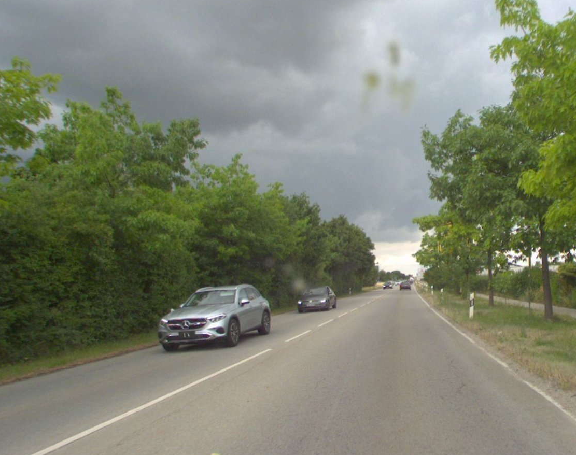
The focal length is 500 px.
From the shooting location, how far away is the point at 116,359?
11924 mm

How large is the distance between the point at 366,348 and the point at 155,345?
654cm

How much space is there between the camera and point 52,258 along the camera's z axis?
49.0ft

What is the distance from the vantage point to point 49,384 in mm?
9062

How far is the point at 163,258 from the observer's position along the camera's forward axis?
67.8 feet

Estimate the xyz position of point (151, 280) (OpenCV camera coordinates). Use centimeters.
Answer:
(-502, 209, 2061)

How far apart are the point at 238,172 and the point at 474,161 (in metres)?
15.9

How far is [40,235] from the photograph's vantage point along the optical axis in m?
14.3

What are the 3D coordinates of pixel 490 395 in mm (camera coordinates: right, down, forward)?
(2646, 2156, 6024)

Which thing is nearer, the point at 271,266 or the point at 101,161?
the point at 101,161

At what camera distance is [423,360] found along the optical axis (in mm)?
8785

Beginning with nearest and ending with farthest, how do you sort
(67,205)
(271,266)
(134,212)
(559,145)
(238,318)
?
(559,145) < (238,318) < (67,205) < (134,212) < (271,266)

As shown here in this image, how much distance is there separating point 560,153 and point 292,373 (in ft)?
17.2

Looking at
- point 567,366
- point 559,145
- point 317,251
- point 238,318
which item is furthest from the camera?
point 317,251

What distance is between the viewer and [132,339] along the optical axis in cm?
1666

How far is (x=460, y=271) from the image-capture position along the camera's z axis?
1473 inches

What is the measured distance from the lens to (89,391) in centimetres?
792

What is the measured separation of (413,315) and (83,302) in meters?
12.2

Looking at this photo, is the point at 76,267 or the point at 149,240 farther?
the point at 149,240

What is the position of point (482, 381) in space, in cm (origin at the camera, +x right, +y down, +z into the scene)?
(283, 219, 677)

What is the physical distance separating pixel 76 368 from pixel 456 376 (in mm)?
7763

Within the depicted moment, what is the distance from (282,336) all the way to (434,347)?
5.10 m
